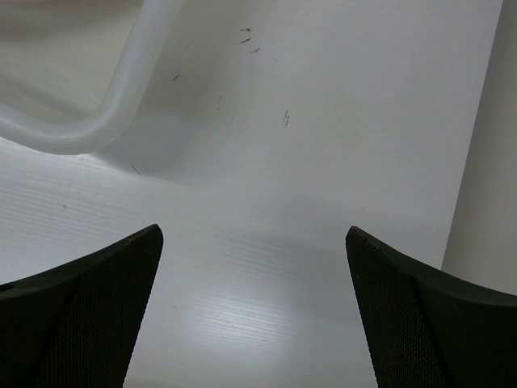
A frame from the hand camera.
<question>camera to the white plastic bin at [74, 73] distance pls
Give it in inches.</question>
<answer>11.3 in</answer>
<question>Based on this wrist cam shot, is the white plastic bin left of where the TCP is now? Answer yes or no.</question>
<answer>yes</answer>
